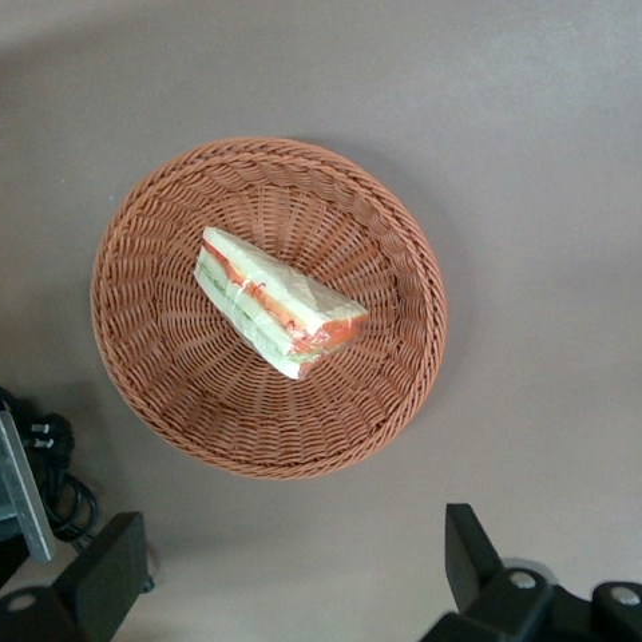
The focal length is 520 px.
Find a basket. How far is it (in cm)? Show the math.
Pixel: (290, 197)
Opposite edges: (109, 227), (429, 388)
Span in pixels = √((429 − 109)² + (388 − 227)²) = 358 px
Real span ≈ 29.0 cm
Depth = focal length × real span / span in pixels = 520 × 29.0 / 358 = 42.1 cm
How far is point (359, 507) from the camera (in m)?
0.543
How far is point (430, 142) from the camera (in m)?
0.435
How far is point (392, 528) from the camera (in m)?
0.551
